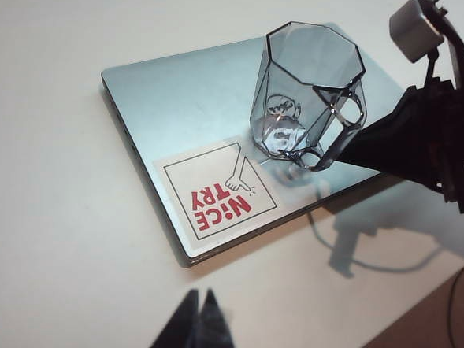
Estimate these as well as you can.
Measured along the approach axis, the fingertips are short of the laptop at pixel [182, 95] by 29.5 cm.
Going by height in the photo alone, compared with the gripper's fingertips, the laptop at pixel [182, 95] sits higher.
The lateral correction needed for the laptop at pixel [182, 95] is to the left.
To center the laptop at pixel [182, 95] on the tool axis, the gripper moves 5.0 cm left and 4.3 cm down.
